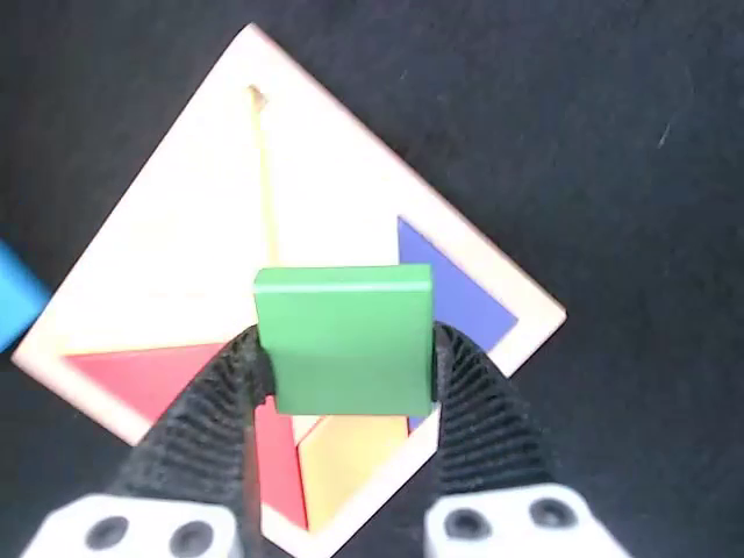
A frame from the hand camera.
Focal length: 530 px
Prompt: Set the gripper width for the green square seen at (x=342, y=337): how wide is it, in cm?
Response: 3.9 centimetres

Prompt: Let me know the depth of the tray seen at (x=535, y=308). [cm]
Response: 15.8 centimetres

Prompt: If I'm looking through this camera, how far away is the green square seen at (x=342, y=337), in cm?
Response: 11.8 centimetres

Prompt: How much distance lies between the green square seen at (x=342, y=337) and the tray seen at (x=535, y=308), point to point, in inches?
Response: 2.7 inches

